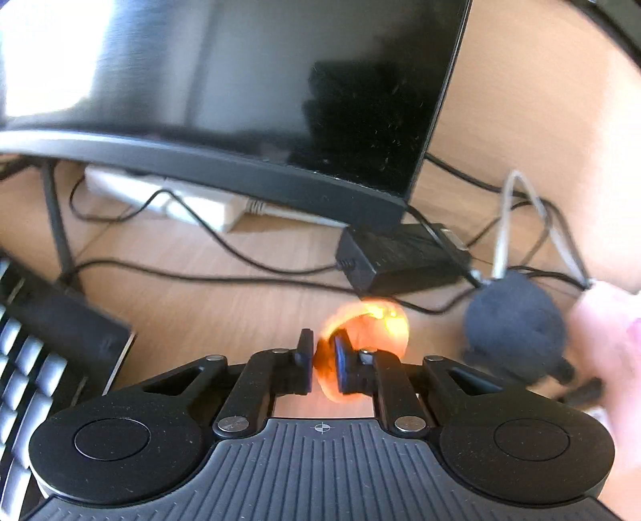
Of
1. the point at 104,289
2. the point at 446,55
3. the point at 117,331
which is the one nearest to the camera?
the point at 446,55

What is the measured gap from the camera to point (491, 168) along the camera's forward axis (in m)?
0.223

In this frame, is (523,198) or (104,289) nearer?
(104,289)

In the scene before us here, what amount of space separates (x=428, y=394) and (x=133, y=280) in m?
0.179

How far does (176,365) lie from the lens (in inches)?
5.41

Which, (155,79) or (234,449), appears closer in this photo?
(234,449)

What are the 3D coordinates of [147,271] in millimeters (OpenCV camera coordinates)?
(-115, 3, 176)

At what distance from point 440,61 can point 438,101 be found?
16 millimetres

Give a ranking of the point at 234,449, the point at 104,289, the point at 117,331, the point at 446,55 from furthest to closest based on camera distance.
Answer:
1. the point at 104,289
2. the point at 117,331
3. the point at 446,55
4. the point at 234,449

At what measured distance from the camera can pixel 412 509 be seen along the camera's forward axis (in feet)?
0.119

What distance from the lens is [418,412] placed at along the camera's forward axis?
64mm

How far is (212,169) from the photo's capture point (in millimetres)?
116

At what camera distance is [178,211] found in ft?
0.717

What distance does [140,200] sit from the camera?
217 mm

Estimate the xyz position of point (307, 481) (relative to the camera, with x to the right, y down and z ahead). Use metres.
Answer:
(-0.002, 0.039, 0.044)

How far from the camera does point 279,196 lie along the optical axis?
0.386 ft

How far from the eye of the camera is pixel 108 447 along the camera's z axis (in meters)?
0.043

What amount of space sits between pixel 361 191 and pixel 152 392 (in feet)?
0.330

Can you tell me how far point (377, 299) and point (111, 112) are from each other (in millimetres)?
199

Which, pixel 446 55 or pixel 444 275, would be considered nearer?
pixel 446 55

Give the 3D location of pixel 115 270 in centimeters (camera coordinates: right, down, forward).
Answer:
(-13.8, 0.2, 16.9)

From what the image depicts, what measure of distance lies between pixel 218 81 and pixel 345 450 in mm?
128

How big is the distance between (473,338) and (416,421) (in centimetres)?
13.2
